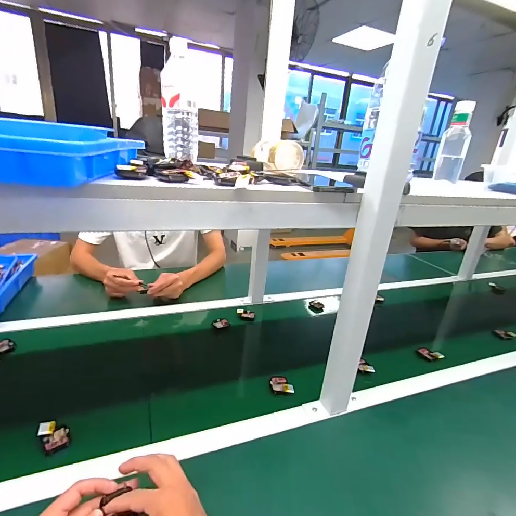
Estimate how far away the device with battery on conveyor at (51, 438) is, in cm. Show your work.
Endpoints: (52, 421), (52, 454)
Actual span ~ 5.4 cm
Apparent span = 454 - 421 = 33 px
Focal length ~ 300 px
Distance = focal length * actual span / apparent span = 300 * 5.4 / 33 = 49.1 cm
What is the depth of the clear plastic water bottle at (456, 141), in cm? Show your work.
Endpoints: (466, 100), (444, 180)
Actual span ~ 21.7 cm
Apparent span = sqrt((466 - 444)**2 + (180 - 100)**2) = 83 px
Distance = focal length * actual span / apparent span = 300 * 21.7 / 83 = 78.4 cm
